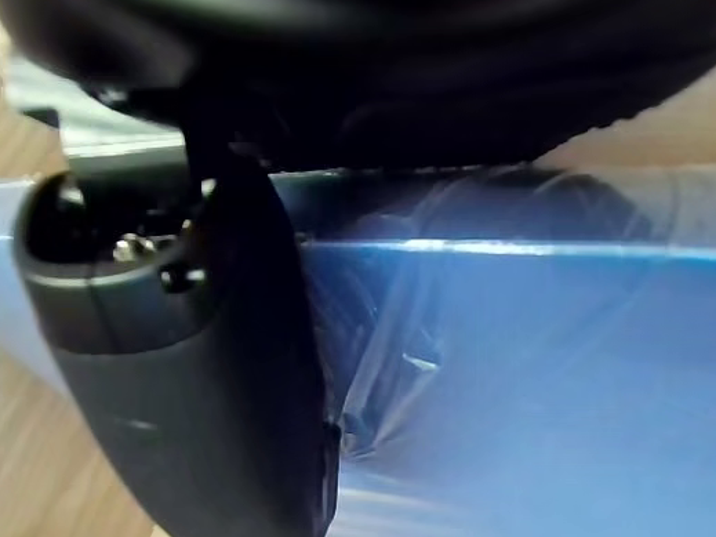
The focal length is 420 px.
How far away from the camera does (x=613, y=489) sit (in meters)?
0.083

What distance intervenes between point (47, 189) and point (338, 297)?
4.4 cm

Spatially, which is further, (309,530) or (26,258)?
(309,530)

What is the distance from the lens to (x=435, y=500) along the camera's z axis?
0.353 ft

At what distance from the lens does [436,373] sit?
77 mm

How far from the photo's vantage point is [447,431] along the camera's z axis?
8.7 centimetres

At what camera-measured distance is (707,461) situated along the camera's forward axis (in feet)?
0.232

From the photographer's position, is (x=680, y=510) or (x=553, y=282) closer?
(x=553, y=282)

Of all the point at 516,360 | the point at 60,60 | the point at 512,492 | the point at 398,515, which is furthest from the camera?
the point at 398,515

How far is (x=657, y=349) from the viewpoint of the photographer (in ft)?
0.197

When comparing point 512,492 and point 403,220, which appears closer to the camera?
point 403,220

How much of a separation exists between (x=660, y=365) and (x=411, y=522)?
0.089m

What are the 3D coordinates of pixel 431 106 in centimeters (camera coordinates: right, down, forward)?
(0.9, -2.0, 5.4)

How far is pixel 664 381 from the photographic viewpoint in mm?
63

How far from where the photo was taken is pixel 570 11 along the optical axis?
4.2 cm

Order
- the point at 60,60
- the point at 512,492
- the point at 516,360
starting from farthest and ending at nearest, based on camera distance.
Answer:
the point at 512,492
the point at 516,360
the point at 60,60

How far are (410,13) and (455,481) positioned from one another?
0.320 feet

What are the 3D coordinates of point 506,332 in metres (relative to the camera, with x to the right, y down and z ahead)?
(0.024, 0.010, 0.066)

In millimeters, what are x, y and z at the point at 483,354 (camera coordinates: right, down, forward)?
(22, 15, 71)

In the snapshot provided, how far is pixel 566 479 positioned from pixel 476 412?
2.7 centimetres

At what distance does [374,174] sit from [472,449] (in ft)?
0.203

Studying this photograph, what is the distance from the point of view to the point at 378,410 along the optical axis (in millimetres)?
89
